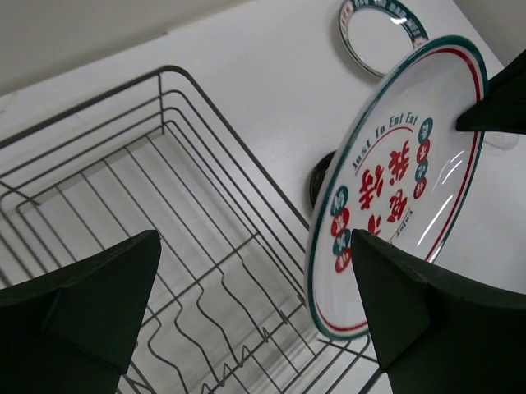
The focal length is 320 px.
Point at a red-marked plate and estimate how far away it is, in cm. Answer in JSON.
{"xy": [394, 189], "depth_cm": 22.3}
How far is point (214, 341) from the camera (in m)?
0.40
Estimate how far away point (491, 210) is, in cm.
59.0
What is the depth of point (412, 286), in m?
0.09
